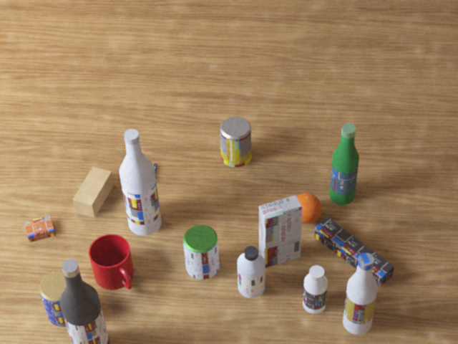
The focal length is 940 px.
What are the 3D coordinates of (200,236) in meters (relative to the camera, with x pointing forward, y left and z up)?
(2.006, 0.061, -0.139)

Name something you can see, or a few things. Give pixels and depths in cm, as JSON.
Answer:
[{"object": "bottle", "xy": [361, 297], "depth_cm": 186.1}]

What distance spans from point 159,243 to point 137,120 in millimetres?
395

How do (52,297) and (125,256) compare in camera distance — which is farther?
(125,256)

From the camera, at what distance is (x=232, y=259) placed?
2.10m

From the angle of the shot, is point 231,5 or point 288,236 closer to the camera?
point 288,236

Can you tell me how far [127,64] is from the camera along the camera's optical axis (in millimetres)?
2522

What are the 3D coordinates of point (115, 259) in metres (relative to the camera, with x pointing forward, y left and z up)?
(2.103, 0.255, -0.197)

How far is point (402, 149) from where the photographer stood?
2298mm

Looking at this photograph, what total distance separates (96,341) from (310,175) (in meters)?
0.68

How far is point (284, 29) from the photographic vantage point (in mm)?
2598

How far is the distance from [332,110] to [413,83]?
0.24 metres

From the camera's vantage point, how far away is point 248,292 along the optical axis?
79.44 inches

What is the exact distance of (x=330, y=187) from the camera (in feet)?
7.14

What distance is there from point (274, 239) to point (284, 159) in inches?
13.00

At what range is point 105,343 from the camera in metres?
1.92

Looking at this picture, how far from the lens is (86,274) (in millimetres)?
2084

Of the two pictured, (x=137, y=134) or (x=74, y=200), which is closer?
(x=137, y=134)
